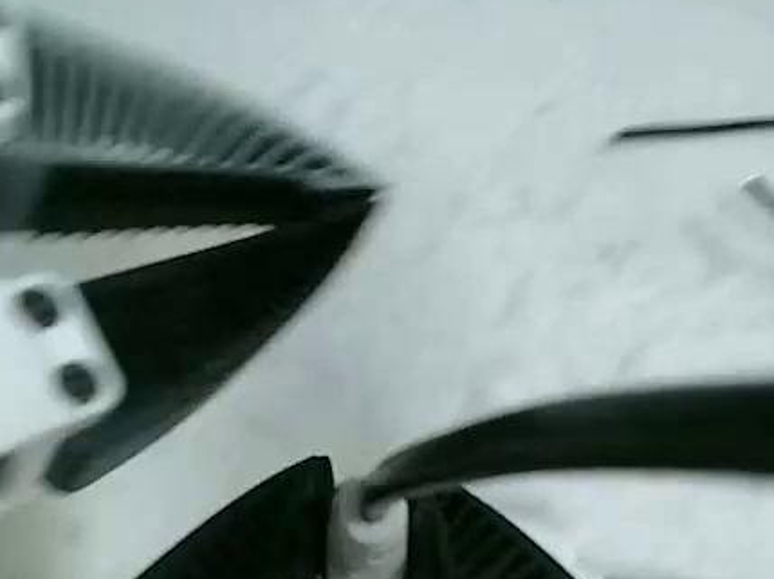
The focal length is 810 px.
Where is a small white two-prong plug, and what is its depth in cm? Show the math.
Location: (358, 574)
Edges: (327, 561), (406, 561)
Size in pixels = 406 - 327 = 79 px
Actual size ≈ 1.2 cm
Depth = focal length * actual size / size in pixels = 810 * 1.2 / 79 = 12.3 cm
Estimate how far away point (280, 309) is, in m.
0.127
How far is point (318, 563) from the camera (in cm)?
12.8
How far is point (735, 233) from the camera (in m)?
0.275
